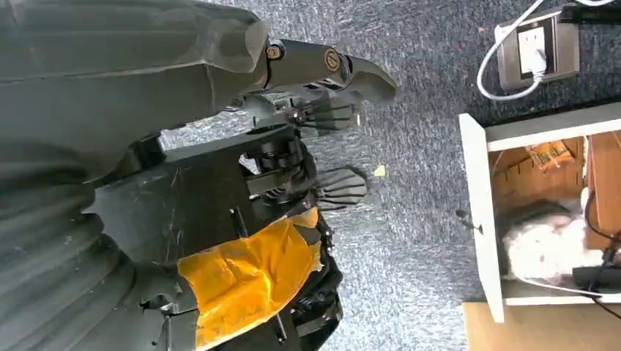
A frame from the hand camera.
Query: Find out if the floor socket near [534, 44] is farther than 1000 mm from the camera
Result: no
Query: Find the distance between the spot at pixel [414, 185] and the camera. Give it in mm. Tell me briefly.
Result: Roughly 884 mm.
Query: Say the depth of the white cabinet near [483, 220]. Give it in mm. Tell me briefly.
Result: About 725 mm.
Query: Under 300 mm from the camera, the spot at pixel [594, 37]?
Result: no
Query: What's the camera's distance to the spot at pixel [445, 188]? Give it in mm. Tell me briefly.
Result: 865 mm from the camera.
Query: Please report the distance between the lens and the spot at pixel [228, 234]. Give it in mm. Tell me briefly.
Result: Looks like 284 mm.
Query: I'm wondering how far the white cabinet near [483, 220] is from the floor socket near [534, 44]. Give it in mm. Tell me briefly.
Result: ~411 mm
